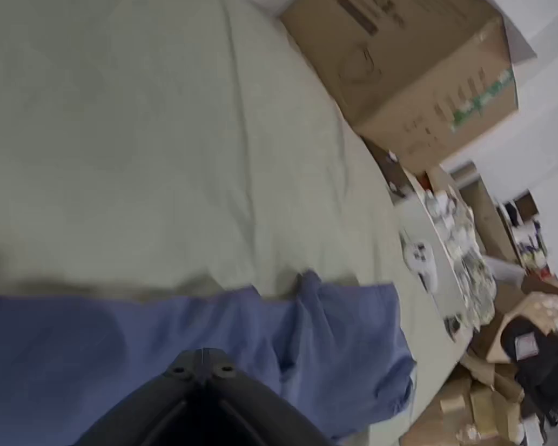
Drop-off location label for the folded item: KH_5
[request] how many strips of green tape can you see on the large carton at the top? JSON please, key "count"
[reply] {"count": 1}
[request] Tell me the distance between the camera and the spot at (68, 0). Reply in plain English.
[reply] That's 256 millimeters.
[request] The spot at (102, 252): how much farther than the blue short-sleeved fabric shirt @ (74, 347)? Reply in plain English.
[reply] Roughly 45 millimeters.
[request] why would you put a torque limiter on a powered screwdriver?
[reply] It stops the driver from overtightening and stripping or breaking the screw.
[request] From the camera's viewpoint, is the spot at (15, 242) closer in than the spot at (314, 175)? True or false?
[reply] True.
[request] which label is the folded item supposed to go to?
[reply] Label KH_5
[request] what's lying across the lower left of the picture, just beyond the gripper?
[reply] It's a piece of blue fabric that looks like a garment, such as a shirt.
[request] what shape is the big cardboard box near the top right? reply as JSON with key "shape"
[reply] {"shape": "rectangular box"}
